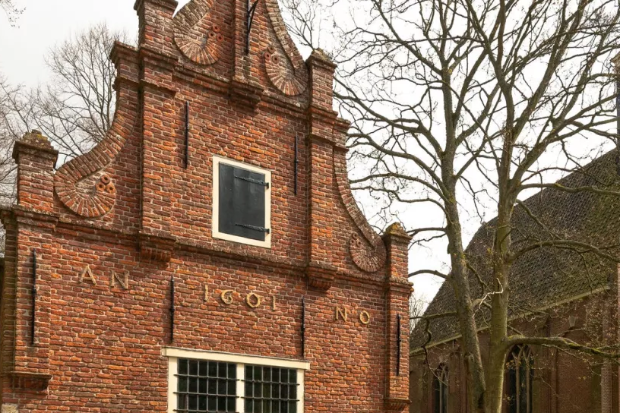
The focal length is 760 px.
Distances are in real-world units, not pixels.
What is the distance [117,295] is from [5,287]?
1325 mm

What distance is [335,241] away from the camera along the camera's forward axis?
12.1 metres

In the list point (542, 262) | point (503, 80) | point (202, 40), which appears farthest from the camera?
point (542, 262)

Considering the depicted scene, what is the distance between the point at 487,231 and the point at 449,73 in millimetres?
7442

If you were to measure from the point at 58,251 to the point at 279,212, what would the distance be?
11.0ft

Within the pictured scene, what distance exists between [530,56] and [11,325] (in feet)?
41.7

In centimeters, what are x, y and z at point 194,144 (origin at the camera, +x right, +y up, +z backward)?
(-164, 88, -1102)

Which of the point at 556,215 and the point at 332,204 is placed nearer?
the point at 332,204

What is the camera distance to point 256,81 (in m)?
11.7

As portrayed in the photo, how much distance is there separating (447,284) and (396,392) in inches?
1054

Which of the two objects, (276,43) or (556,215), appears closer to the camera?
(276,43)

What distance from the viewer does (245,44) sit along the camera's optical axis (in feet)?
38.5

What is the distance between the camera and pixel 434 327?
119ft

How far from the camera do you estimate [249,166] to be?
1152cm

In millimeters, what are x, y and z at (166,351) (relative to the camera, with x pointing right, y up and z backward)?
(-1897, -1931, -10197)

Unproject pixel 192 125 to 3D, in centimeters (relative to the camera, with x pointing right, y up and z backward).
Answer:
(-167, 115, -1105)

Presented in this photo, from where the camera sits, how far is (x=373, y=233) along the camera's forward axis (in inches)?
492

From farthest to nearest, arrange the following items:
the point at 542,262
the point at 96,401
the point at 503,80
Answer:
the point at 542,262 > the point at 503,80 > the point at 96,401

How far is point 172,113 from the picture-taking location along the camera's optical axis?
430 inches

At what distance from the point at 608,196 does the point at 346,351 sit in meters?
10.5

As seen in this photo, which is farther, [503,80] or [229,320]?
[503,80]

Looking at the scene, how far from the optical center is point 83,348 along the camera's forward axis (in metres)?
9.62

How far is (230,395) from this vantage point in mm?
10668
